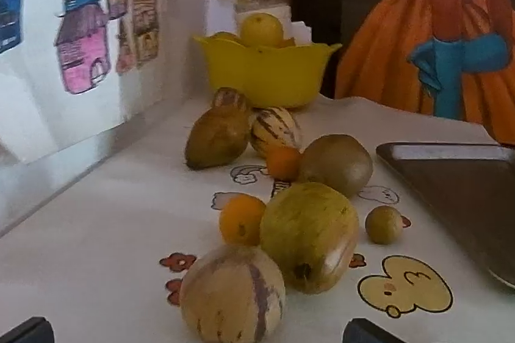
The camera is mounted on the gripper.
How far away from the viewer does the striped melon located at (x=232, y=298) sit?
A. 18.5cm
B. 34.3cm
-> A
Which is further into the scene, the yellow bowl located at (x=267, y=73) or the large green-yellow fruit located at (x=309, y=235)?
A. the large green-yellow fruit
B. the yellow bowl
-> B
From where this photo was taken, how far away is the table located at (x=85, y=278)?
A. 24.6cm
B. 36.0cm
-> A
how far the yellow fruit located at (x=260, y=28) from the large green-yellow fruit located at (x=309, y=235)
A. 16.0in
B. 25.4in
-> A
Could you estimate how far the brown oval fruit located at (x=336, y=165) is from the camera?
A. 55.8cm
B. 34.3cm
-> B
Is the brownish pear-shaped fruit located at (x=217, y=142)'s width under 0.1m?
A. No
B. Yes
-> B
